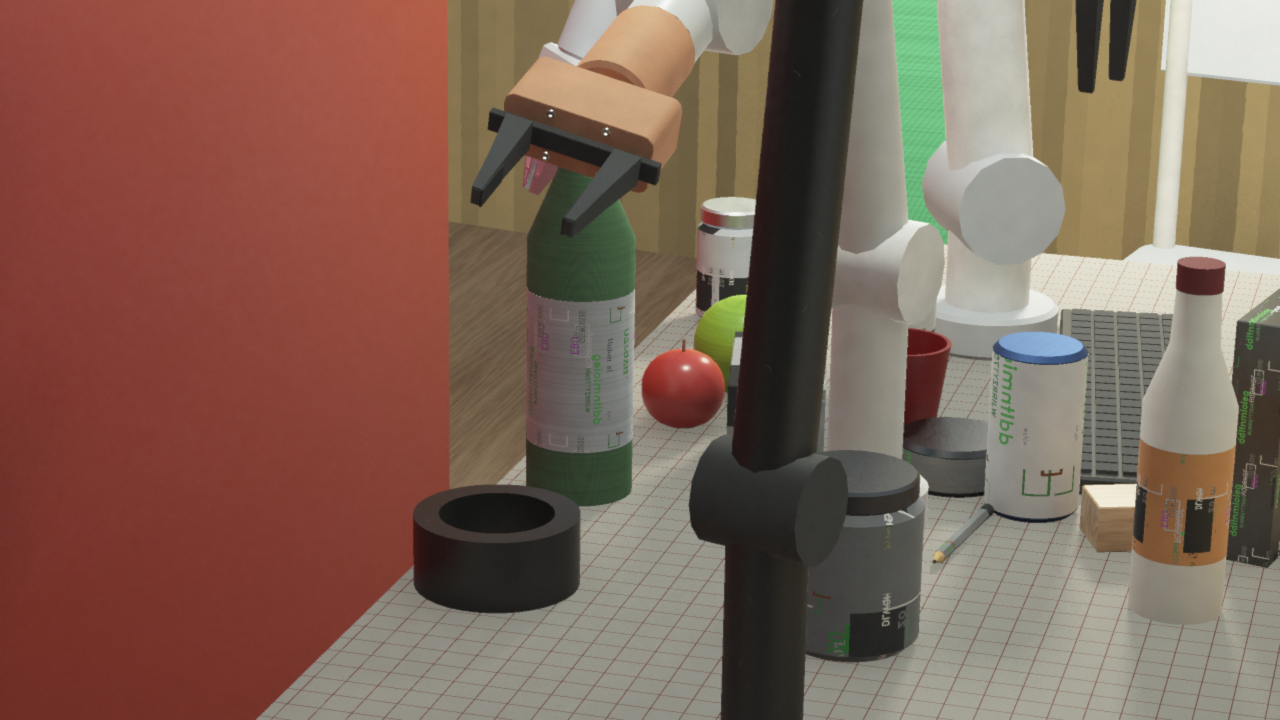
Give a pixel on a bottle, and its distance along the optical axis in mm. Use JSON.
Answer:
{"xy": [1186, 461], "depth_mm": 1768}

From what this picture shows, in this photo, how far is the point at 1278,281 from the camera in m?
2.579

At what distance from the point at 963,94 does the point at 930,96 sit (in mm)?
1183

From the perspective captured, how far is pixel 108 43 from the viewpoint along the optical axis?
81.98 inches

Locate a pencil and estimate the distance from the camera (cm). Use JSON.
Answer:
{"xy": [963, 533], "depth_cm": 192.7}

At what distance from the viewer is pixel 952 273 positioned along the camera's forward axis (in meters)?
2.355

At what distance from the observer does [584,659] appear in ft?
5.682

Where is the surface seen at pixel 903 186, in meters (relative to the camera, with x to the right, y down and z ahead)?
(0.174, -0.115, 1.866)

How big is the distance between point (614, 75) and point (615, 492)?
1.498 feet

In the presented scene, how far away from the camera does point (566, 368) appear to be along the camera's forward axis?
1958mm

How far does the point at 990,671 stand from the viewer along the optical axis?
1.725 m

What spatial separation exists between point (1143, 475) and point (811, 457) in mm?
424

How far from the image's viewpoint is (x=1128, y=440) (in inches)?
82.36

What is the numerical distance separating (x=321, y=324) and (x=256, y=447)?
163mm

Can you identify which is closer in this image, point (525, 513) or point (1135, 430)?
point (525, 513)

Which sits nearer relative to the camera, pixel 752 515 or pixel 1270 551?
pixel 752 515

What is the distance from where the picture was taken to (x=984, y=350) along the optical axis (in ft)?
7.634

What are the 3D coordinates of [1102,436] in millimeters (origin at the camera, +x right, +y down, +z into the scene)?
(344, 57, 2100)

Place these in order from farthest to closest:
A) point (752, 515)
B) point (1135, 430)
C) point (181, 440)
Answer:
point (181, 440) > point (1135, 430) > point (752, 515)
